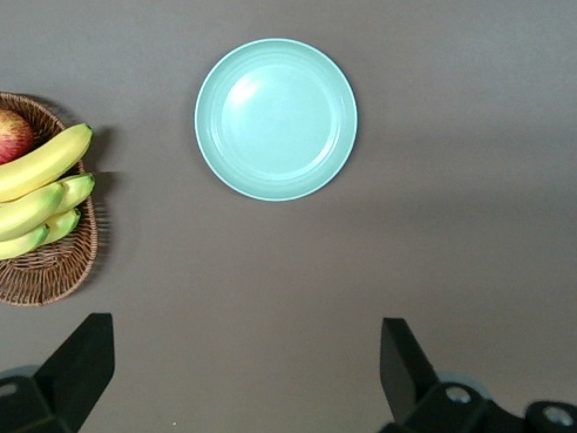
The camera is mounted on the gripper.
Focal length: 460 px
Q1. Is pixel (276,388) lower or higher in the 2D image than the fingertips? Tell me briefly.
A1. Pixel (276,388) is lower in the 2D image.

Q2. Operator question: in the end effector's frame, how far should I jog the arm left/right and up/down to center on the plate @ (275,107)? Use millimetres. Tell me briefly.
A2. It's 7mm right and 107mm up in the gripper's frame.

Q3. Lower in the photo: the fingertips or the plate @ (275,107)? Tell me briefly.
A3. In the photo, the fingertips appear lower than the plate @ (275,107).

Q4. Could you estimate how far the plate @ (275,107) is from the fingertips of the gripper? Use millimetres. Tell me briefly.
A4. Distance from the fingertips to the plate @ (275,107): 429mm.

